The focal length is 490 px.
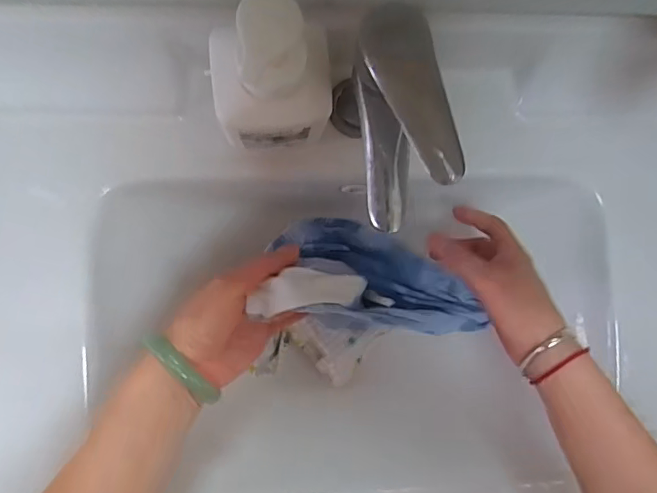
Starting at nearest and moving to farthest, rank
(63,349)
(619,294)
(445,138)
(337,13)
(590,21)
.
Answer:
(445,138) → (337,13) → (590,21) → (63,349) → (619,294)

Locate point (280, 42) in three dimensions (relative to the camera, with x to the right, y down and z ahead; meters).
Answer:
(-0.026, -0.109, 0.264)

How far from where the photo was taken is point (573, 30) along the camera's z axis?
16.71 inches

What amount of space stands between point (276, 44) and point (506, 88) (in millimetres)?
279

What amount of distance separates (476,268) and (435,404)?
198mm

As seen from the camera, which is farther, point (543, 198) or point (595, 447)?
point (543, 198)

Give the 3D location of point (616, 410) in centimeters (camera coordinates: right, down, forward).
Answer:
(18.5, 10.5, 31.5)

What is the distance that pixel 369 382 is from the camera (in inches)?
20.55

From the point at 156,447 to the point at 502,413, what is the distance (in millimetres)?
339

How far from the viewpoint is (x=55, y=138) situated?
452 millimetres

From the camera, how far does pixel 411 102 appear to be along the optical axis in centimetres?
28.4

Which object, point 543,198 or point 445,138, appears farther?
point 543,198

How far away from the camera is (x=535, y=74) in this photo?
1.467 feet

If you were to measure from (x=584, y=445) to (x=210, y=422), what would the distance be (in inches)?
12.37

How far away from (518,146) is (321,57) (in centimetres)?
23.9

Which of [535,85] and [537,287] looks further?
[535,85]

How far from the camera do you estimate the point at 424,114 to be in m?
0.284

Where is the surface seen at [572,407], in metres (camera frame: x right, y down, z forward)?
(0.165, 0.109, 0.331)

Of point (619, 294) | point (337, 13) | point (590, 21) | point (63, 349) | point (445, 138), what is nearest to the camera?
point (445, 138)

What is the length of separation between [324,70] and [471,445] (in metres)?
0.388

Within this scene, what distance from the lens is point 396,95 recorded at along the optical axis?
11.20 inches

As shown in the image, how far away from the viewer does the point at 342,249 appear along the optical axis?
0.441 m

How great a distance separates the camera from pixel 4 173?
43.5cm
